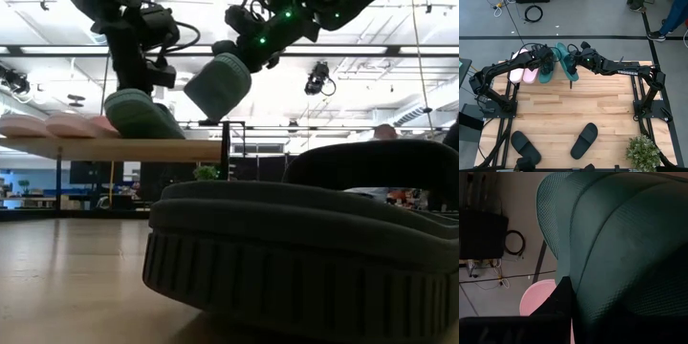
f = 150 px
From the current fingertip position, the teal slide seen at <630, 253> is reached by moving 18 mm right, 36 mm up and 38 mm back.
